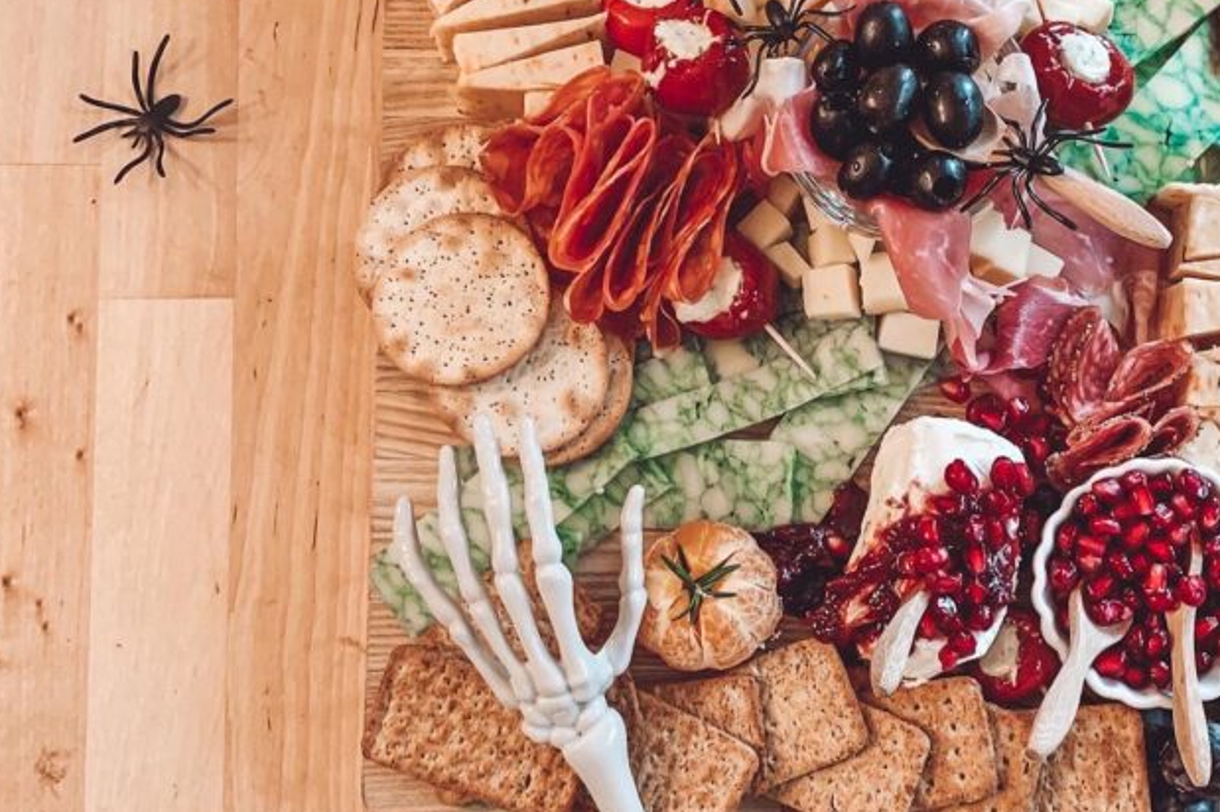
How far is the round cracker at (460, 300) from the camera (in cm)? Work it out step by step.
Endpoints: (370, 300), (551, 300)
Real size ≈ 5.8 cm
Size in the image = 551 − 370 = 181 px
Focal length ≈ 2130 px
Depth = focal length × real size / size in the image = 2130 × 5.8 / 181 = 68.3 cm
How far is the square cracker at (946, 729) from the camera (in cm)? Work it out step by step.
Endpoints: (922, 683), (972, 804)
Real size ≈ 4.2 cm
Size in the image = √((972 − 922)² + (804 − 683)²) = 131 px
Depth = focal length × real size / size in the image = 2130 × 4.2 / 131 = 68.3 cm
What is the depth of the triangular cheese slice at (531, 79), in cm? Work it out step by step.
Endpoints: (459, 101), (605, 62)
Real size ≈ 4.9 cm
Size in the image = √((605 − 459)² + (101 − 62)²) = 151 px
Depth = focal length × real size / size in the image = 2130 × 4.9 / 151 = 69.1 cm
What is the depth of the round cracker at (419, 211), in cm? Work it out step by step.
Endpoints: (357, 275), (491, 193)
Real size ≈ 5.1 cm
Size in the image = √((491 − 357)² + (275 − 193)²) = 157 px
Depth = focal length × real size / size in the image = 2130 × 5.1 / 157 = 69.2 cm
